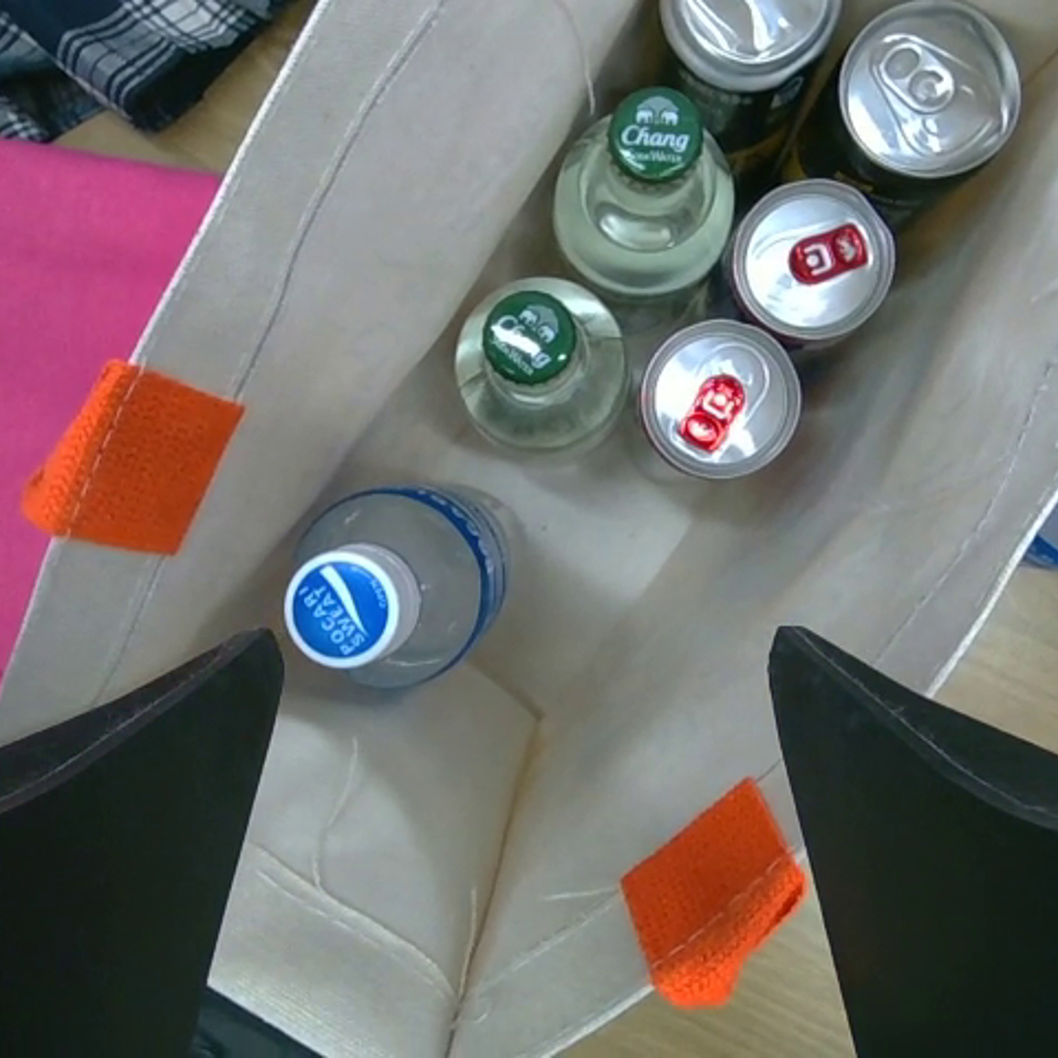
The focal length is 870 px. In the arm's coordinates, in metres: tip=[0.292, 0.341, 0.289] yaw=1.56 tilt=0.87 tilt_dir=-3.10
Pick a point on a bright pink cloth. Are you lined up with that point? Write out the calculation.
Bright pink cloth: at (7, 265)
Going straight down, the gripper lands at: (573, 575)
Offset right in the picture ≈ -0.261 m
Offset up in the picture ≈ 0.147 m
Picture right, in the arm's axes = (cos(yaw), sin(yaw)) = (cos(1.56), sin(1.56)) = (0.011, 1.000)
Picture up, in the arm's axes = (-sin(yaw), cos(yaw)) = (-1.000, 0.011)
Move = offset right × picture right + offset up × picture up = -0.261 × (0.011, 1.000) + 0.147 × (-1.000, 0.011) = (-0.150, -0.259) m
Target = tip + move = (0.292, 0.341) + (-0.150, -0.259) = (0.142, 0.082) m
Distance to move = √((-0.150)² + (-0.259)²) = 0.299 m
Lined up (within 0.02 m)? 0.299 ≥ 0.02, so no
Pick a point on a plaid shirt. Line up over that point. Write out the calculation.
Plaid shirt: at (47, 65)
Going straight down, the gripper lands at: (573, 575)
Offset right in the picture ≈ -0.247 m
Offset up in the picture ≈ 0.244 m
Picture right, in the arm's axes = (cos(yaw), sin(yaw)) = (cos(1.56), sin(1.56)) = (0.011, 1.000)
Picture up, in the arm's axes = (-sin(yaw), cos(yaw)) = (-1.000, 0.011)
Move = offset right × picture right + offset up × picture up = -0.247 × (0.011, 1.000) + 0.244 × (-1.000, 0.011) = (-0.247, -0.244) m
Target = tip + move = (0.292, 0.341) + (-0.247, -0.244) = (0.045, 0.097) m
Distance to move = √((-0.247)² + (-0.244)²) = 0.347 m
Already lined up (within 0.02 m)? 0.347 ≥ 0.02, so no
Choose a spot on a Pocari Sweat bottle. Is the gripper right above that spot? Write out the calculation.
Pocari Sweat bottle: at (395, 594)
Going straight down, the gripper lands at: (573, 575)
Offset right in the picture ≈ -0.037 m
Offset up in the picture ≈ 0.006 m (as if seen from straight overhead; perspective puts the point's pixel below the landing spot)
Picture right, in the arm's axes = (cos(yaw), sin(yaw)) = (cos(1.56), sin(1.56)) = (0.011, 1.000)
Picture up, in the arm's axes = (-sin(yaw), cos(yaw)) = (-1.000, 0.011)
Move = offset right × picture right + offset up × picture up = -0.037 × (0.011, 1.000) + 0.006 × (-1.000, 0.011) = (-0.006, -0.037) m
Target = tip + move = (0.292, 0.341) + (-0.006, -0.037) = (0.286, 0.304) m
Distance to move = √((-0.006)² + (-0.037)²) = 0.037 m
Lined up (within 0.02 m)? 0.037 ≥ 0.02, so no
